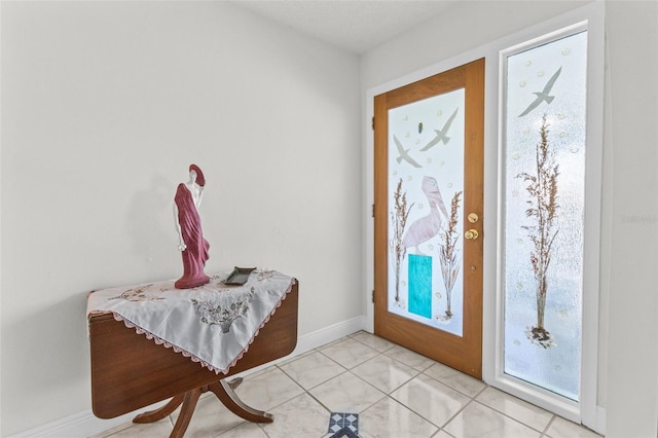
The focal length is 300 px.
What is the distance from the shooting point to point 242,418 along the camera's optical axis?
1670 millimetres

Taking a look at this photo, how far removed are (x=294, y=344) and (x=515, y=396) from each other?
1.37 m

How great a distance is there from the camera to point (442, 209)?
221 centimetres

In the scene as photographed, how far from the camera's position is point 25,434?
1.41 meters

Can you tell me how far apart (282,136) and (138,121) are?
0.91m

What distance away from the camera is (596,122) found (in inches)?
59.0

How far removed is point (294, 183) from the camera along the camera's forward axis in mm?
2330

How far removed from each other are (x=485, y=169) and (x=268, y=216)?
1.48 metres

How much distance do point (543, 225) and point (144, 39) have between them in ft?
8.10

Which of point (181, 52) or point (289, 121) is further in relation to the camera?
point (289, 121)

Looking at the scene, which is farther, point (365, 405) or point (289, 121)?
point (289, 121)

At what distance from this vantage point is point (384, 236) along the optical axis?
262 centimetres

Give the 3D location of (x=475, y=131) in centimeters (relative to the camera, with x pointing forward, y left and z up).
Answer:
(198, -95, 57)

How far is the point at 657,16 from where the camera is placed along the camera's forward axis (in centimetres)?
63

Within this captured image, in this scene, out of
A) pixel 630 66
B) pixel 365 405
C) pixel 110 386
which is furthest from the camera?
pixel 365 405

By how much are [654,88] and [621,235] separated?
35 centimetres

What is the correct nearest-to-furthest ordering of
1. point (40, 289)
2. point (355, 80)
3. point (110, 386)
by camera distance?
point (110, 386) → point (40, 289) → point (355, 80)

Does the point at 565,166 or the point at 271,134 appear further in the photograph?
the point at 271,134

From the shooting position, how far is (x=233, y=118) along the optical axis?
79.1 inches

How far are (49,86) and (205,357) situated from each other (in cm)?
147

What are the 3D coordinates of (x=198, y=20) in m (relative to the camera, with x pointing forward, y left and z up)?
(1.85, 0.79, 1.21)

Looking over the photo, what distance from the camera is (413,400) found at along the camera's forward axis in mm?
1808

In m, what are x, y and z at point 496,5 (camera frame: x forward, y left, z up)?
(1.86, -1.02, 1.30)
